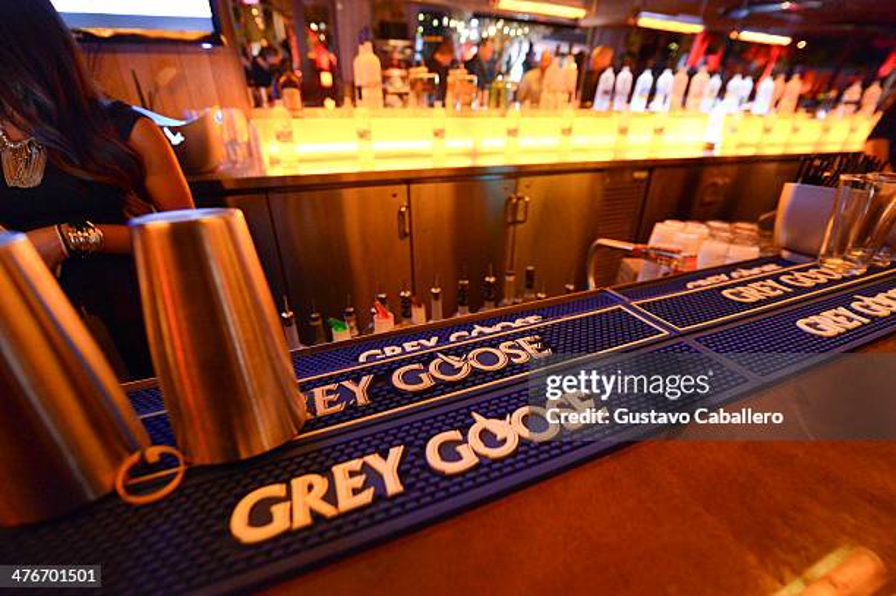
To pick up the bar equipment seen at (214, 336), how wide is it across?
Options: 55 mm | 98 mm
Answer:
98 mm
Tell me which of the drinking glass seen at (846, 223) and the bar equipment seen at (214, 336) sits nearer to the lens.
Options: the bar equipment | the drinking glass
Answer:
the bar equipment
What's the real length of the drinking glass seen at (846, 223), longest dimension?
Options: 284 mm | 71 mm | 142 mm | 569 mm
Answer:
142 mm
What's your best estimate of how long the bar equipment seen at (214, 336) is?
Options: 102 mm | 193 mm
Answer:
193 mm
